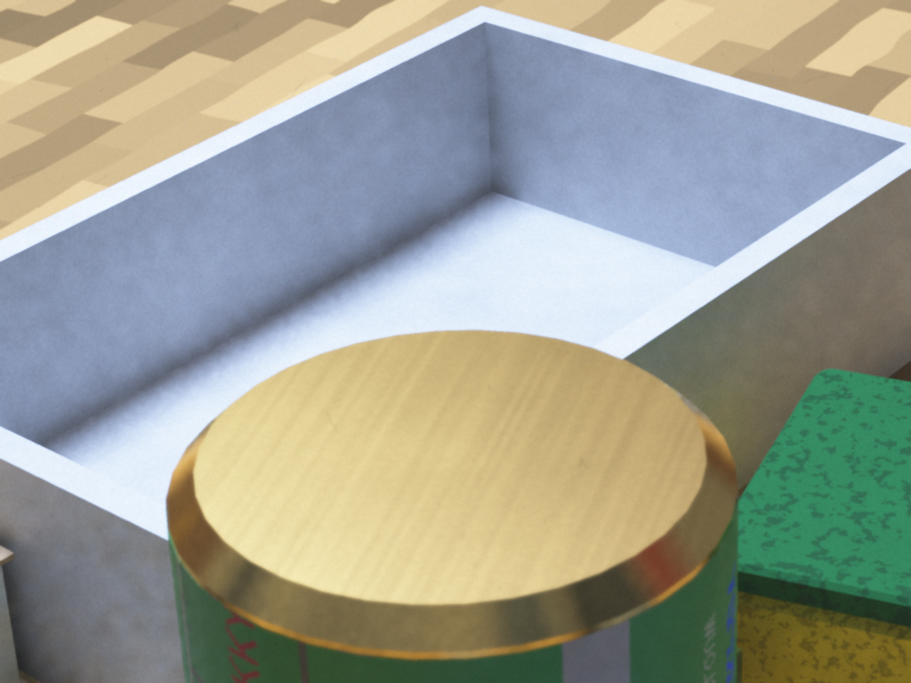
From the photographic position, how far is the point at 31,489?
0.448m

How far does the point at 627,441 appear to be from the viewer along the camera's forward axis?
33.1 cm

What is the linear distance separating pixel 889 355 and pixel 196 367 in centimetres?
15.2

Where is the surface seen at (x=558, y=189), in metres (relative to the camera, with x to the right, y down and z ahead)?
(0.025, -0.037, 0.621)

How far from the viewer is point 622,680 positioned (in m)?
0.309

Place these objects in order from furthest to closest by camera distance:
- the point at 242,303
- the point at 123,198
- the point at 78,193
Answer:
1. the point at 78,193
2. the point at 242,303
3. the point at 123,198

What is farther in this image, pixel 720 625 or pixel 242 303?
pixel 242 303

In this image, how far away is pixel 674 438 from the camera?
33.1cm

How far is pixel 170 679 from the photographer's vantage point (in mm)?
443

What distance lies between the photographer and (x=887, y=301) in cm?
54.5

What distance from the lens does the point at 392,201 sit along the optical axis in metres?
0.608

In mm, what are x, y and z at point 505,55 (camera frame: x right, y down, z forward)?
(12, -69, 614)

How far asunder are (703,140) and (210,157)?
0.114m

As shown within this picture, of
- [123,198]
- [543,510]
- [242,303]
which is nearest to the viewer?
[543,510]

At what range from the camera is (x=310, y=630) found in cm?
30.4

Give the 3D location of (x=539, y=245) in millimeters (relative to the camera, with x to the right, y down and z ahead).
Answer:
(20, -23, 610)

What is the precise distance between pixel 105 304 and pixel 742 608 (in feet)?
0.555

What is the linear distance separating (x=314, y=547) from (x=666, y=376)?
0.600ft

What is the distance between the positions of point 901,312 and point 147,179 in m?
0.165

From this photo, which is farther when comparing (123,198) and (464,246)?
(464,246)

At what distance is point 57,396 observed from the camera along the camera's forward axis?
541 millimetres

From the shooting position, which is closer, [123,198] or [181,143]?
[123,198]

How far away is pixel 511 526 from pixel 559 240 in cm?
30.2
